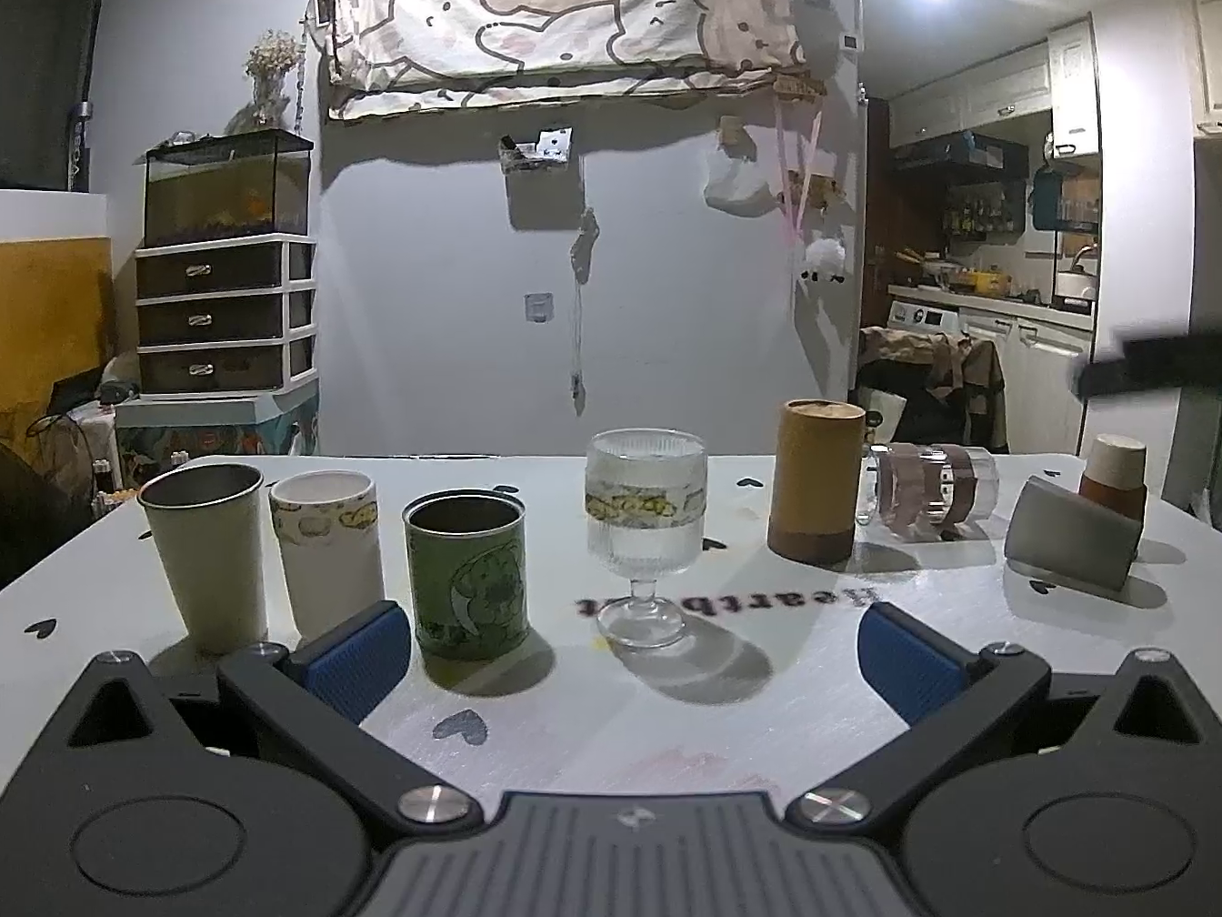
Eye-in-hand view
Question: For grasp planning: is the width of the green mug more than 96mm? Reply YES or NO.
Answer: NO

Question: Someone wants to drag the white patterned cup at pixel x=327, y=550 to the grey metal cup at pixel x=1073, y=534. Do they drag it right or left in the picture?
Answer: right

Question: Does the grey metal cup at pixel x=1073, y=534 appear to the left or to the right of the metal tumbler in the frame?
Answer: right

Question: Which side is the green mug on compared to the grey metal cup at pixel x=1073, y=534 in the image, right or left?
Answer: left

